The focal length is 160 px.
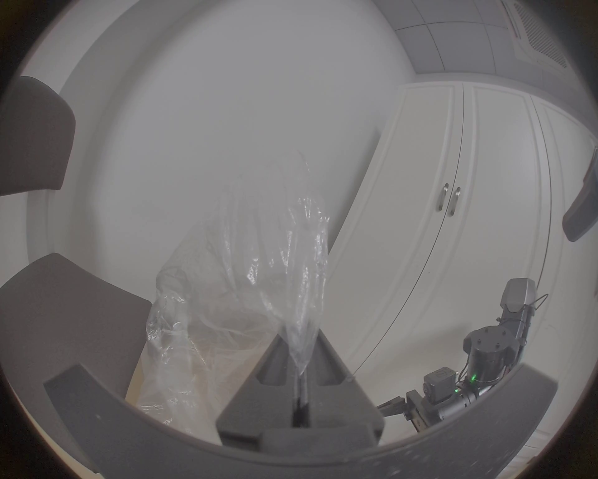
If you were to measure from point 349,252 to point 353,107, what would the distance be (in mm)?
841

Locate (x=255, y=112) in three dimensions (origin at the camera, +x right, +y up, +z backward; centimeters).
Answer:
(-17.2, 50.8, -53.3)

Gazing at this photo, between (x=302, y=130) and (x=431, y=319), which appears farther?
(x=302, y=130)

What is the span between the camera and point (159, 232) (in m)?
0.495

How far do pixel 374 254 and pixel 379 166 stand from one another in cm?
41.4

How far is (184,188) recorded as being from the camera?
0.502 meters

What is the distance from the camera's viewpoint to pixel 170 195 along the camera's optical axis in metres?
0.480

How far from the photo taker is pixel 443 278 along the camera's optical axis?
401mm

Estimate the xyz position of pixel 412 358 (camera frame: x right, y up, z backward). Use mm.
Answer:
(378, -395, -391)

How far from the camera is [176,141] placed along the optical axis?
0.423 metres

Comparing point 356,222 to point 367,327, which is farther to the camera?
point 356,222

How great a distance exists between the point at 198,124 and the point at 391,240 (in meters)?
0.831

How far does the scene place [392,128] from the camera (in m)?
0.652

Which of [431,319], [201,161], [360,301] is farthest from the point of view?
[360,301]

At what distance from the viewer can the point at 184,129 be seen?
1.385ft

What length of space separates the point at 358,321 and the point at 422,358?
270 millimetres

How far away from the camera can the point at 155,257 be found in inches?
20.11

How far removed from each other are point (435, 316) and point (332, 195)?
0.775 meters

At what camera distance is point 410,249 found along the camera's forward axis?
1.667ft

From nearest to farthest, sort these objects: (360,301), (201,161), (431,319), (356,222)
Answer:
(431,319), (201,161), (360,301), (356,222)

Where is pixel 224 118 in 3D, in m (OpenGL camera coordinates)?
(-0.276, 0.453, -0.482)

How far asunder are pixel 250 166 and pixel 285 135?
0.704 feet

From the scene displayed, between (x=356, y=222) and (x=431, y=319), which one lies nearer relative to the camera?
(x=431, y=319)
